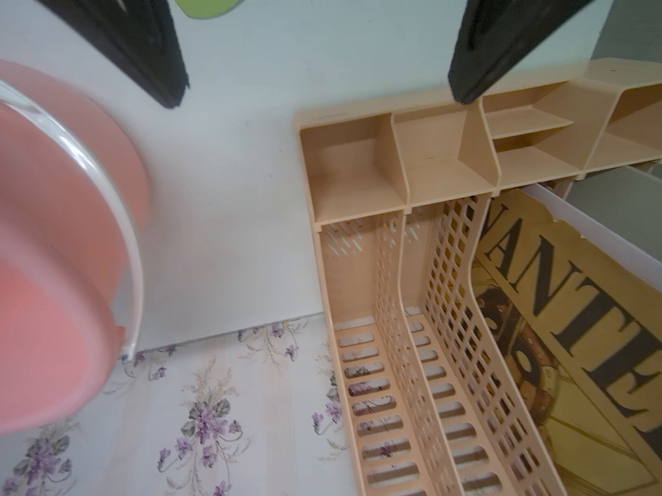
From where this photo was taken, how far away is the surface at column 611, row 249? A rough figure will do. 0.19m
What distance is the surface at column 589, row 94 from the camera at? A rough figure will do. 0.24m
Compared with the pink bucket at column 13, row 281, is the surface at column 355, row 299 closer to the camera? Nope
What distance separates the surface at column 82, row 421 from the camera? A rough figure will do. 0.39m
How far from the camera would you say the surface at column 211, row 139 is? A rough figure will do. 0.27m
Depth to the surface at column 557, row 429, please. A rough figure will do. 0.24m
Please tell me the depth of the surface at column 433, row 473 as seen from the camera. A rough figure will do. 0.30m
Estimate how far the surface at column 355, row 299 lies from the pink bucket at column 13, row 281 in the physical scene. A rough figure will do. 0.39m
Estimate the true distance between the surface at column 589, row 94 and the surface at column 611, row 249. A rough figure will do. 0.13m
